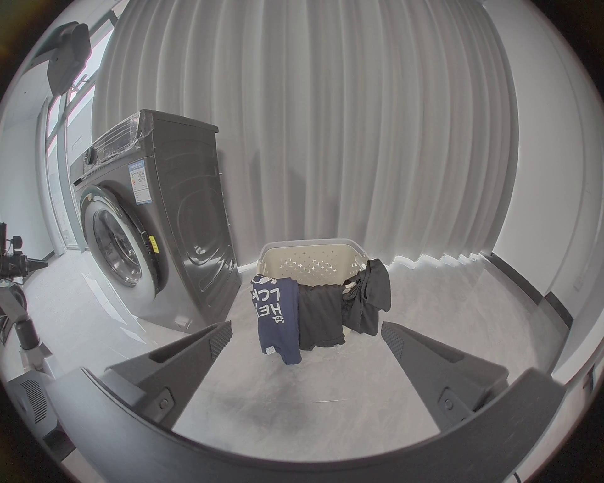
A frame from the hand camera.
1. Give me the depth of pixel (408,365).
About 6.9 centimeters.
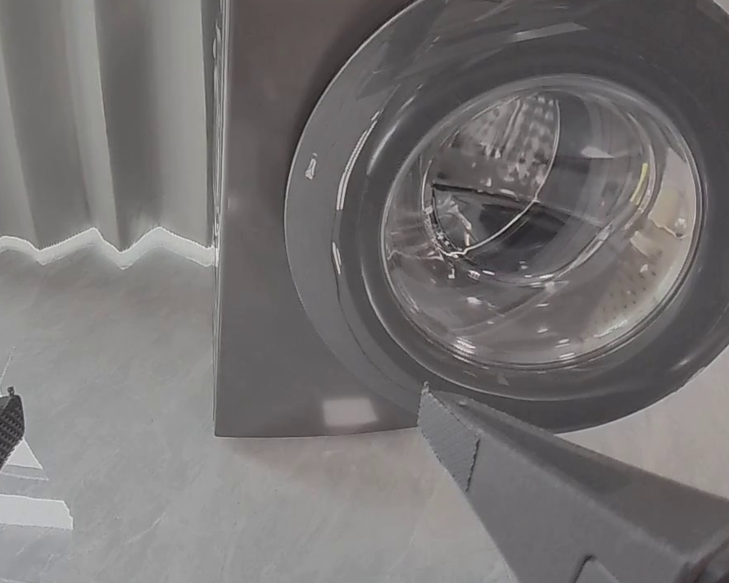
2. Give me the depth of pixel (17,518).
About 46.5 centimeters.
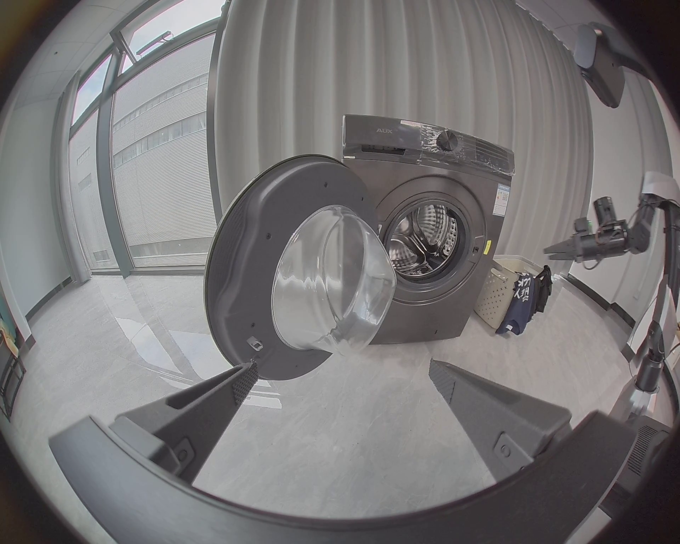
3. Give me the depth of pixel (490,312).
About 84.4 centimeters.
